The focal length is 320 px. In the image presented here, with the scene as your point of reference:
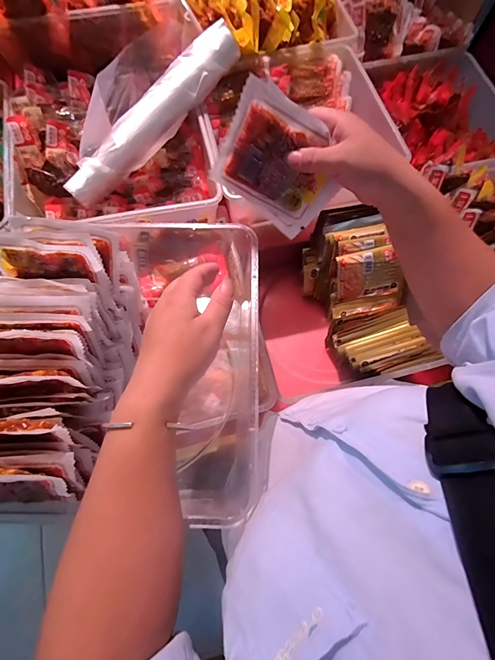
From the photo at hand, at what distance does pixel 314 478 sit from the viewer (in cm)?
22.4

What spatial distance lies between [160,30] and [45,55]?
187 millimetres

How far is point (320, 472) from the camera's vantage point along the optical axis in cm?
22.5

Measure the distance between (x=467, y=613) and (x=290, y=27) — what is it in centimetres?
75.4

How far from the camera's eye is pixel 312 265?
0.592 m

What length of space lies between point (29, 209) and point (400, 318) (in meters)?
0.593

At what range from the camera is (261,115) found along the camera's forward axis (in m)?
0.288

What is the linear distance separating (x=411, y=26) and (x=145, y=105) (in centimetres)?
62.5

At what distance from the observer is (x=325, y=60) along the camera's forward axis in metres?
0.588

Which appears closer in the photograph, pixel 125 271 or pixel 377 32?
pixel 125 271

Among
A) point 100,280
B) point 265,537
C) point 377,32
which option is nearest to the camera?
point 265,537

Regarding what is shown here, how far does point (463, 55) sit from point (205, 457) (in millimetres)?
942

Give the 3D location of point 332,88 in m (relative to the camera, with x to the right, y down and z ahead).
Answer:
(0.153, -0.434, 0.581)

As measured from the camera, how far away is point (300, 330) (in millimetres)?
635

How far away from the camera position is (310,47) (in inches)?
22.82

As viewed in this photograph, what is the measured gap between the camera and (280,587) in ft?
0.574

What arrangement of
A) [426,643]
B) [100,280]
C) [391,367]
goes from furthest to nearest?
[391,367] > [100,280] > [426,643]

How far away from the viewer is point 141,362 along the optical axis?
240 millimetres

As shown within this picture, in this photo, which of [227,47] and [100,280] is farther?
[227,47]

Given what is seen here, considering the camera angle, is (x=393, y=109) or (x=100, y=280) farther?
(x=393, y=109)

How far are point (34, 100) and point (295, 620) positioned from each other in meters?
0.696

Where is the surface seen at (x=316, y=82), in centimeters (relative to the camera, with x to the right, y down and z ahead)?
(12.5, -45.2, 58.9)

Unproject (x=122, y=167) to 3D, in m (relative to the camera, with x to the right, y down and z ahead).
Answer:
(-0.195, -0.252, 0.503)
